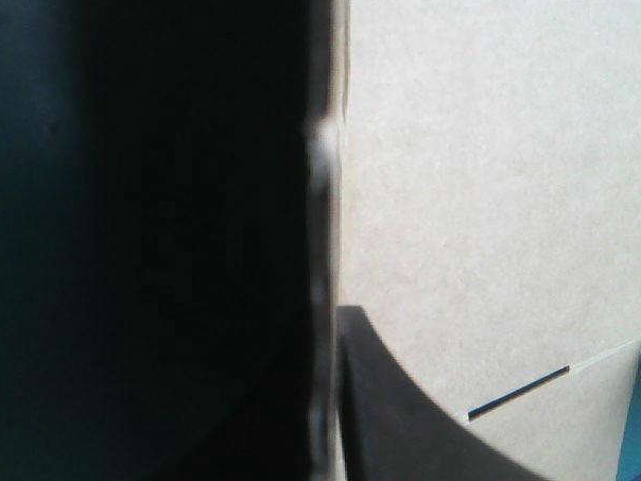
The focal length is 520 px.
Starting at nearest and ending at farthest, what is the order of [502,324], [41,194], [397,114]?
[41,194], [397,114], [502,324]

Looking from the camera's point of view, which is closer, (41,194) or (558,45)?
(41,194)

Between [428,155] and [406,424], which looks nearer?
[406,424]

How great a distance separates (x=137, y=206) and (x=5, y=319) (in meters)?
0.04

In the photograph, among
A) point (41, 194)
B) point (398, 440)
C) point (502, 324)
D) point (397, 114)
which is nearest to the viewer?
point (398, 440)

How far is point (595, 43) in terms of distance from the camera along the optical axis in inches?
7.23

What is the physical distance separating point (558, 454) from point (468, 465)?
8.85 inches

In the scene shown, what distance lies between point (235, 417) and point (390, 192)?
0.314 feet

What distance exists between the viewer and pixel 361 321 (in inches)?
4.25

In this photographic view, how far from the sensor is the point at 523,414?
0.752 ft

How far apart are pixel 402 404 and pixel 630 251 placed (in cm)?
20.1

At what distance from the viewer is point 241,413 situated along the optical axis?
0.08 metres

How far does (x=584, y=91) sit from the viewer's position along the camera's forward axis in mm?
189

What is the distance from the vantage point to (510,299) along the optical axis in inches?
7.98

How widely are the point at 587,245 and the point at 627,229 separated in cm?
2.7

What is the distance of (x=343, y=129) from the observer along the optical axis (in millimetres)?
142

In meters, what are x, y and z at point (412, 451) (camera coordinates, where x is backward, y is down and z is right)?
(-0.066, 0.026, 0.011)

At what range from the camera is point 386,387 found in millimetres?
84

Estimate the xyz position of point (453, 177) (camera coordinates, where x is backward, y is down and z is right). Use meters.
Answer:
(-0.169, -0.020, 0.043)

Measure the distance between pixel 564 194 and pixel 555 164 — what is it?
0.048 feet

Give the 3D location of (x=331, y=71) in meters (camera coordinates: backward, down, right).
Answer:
(-0.135, -0.044, 0.003)

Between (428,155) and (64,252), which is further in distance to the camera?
(428,155)

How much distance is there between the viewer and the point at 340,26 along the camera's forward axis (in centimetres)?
13.2
